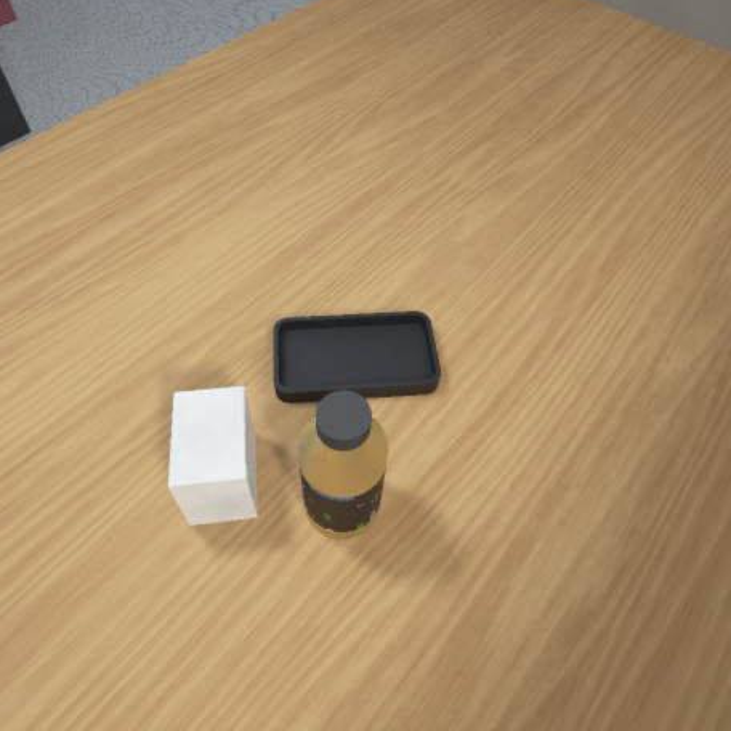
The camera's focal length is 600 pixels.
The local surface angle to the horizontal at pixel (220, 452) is 0 degrees.
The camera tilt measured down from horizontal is 55 degrees.
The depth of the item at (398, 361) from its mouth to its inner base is 1 centimetre.
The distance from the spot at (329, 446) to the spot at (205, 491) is 9 centimetres.
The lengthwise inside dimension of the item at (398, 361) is 12 centimetres.
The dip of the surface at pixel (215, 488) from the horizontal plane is 88 degrees.
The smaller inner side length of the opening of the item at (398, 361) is 6 centimetres.
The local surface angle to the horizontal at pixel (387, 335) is 0 degrees.
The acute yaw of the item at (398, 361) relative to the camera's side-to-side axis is 5 degrees.
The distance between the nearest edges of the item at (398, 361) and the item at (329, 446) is 6 centimetres.
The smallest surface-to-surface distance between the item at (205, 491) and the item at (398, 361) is 3 centimetres.
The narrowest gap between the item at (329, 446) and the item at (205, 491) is 3 centimetres.
